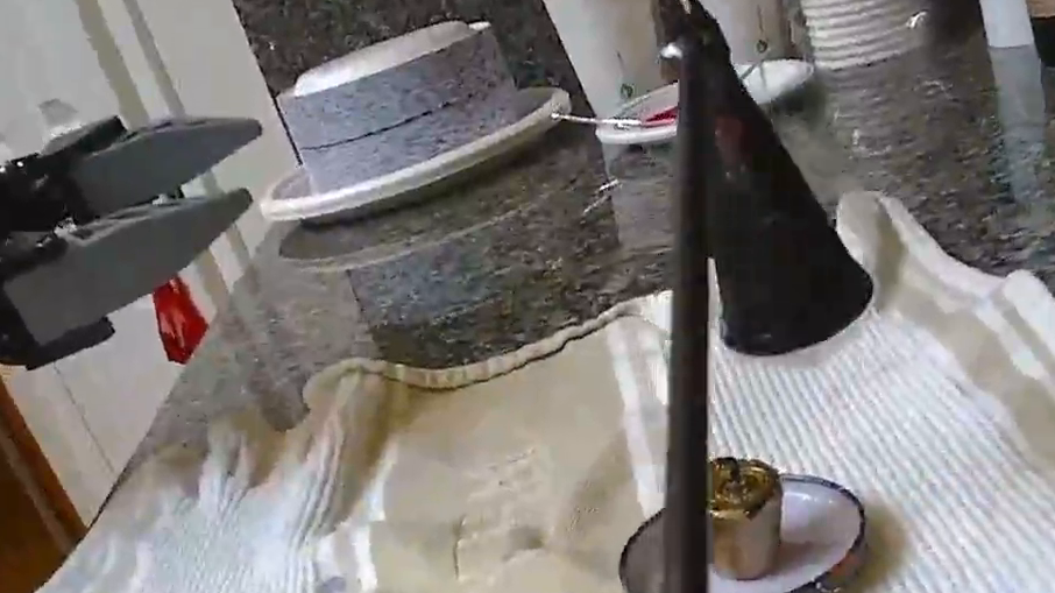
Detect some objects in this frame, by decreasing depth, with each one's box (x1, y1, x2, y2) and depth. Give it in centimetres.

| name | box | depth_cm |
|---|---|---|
| small round plate | [595, 57, 817, 147] | 79.0 |
| black cone | [677, 0, 872, 355] | 19.5 |

